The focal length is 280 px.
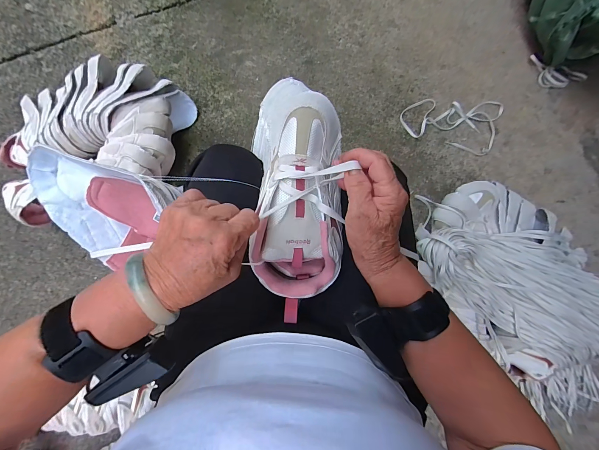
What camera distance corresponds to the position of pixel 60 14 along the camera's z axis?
874 mm

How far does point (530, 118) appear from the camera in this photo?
80.4 centimetres

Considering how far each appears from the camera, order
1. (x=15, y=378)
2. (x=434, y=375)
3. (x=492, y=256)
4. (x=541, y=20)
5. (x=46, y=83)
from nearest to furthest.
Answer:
(x=15, y=378) → (x=434, y=375) → (x=492, y=256) → (x=541, y=20) → (x=46, y=83)

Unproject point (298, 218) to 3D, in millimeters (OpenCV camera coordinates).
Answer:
(-1, -8, 314)

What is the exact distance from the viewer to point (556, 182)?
0.798 m

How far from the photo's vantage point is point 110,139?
715mm

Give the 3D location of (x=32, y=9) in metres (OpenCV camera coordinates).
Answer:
(-0.852, -0.686, 0.880)

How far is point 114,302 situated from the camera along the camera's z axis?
21.4 cm

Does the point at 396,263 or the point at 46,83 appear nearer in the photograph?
the point at 396,263

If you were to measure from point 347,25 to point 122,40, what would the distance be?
698 millimetres

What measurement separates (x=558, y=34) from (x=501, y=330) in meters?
0.752

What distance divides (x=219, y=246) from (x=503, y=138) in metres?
0.914

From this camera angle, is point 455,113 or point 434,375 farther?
point 455,113

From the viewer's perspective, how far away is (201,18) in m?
0.856

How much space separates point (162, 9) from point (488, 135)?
1.059m

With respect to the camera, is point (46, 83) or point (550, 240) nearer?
point (550, 240)

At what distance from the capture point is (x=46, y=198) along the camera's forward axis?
387 millimetres

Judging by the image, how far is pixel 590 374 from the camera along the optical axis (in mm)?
757

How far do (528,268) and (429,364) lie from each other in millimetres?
530

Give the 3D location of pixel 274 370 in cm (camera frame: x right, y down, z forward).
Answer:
(-2.6, 15.0, 28.5)

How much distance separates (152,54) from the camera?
2.800 feet

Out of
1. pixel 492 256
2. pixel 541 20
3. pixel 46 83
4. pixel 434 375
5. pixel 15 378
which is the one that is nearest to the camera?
pixel 15 378

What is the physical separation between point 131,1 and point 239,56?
0.392 m
